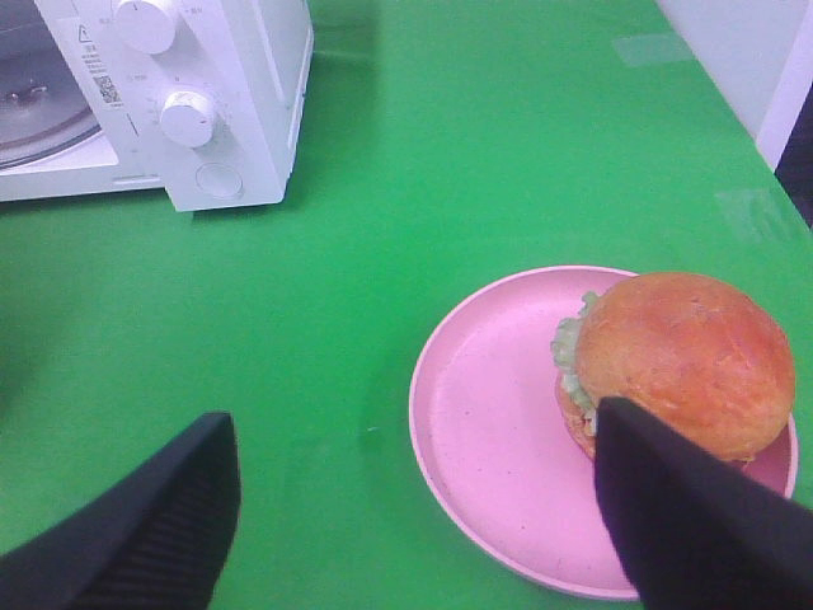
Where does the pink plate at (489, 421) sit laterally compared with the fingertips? Roughly 2.2 in to the right for the pink plate at (489, 421).
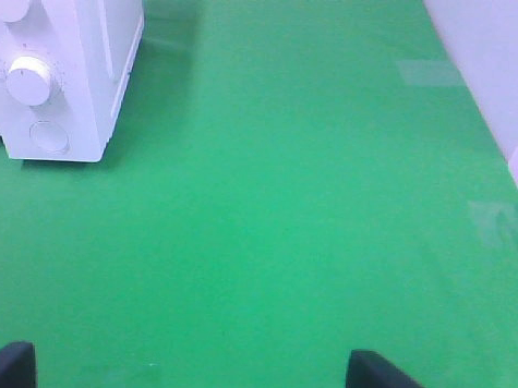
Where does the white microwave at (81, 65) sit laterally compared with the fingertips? Roughly 3.3 in to the left for the white microwave at (81, 65).
